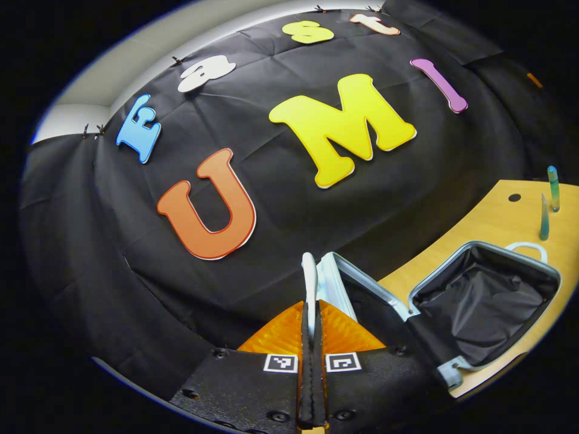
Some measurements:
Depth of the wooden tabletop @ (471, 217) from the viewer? Somewhere near 41.3 cm.
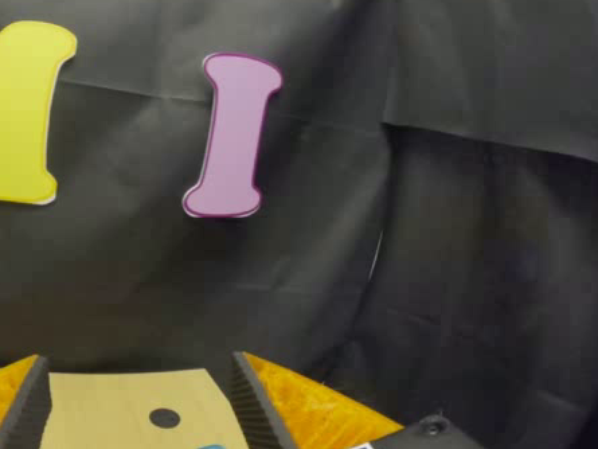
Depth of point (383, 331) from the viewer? Somewhere near 105.2 cm.
